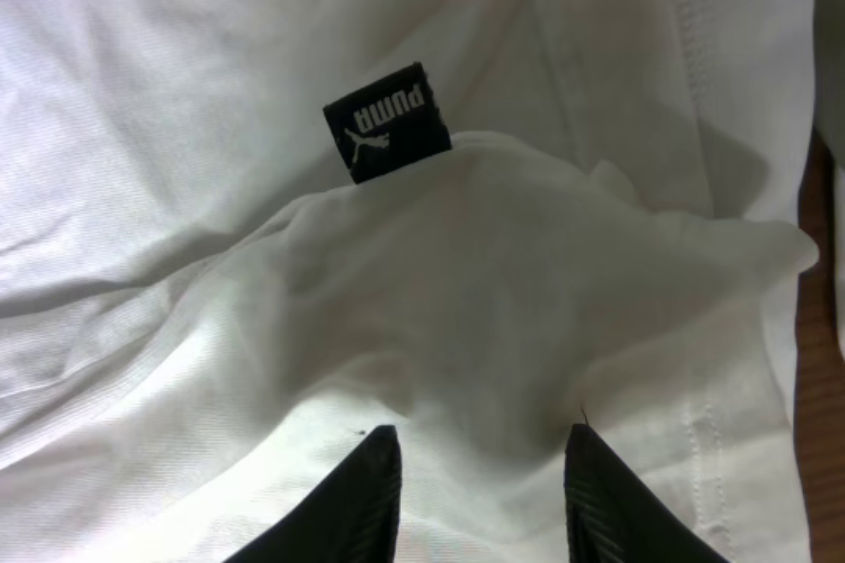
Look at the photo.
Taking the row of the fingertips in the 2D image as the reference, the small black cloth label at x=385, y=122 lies above it.
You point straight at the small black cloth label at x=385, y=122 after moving 1.8 cm to the left and 5.8 cm up.
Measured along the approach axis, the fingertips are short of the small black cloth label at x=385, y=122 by 2.6 cm.
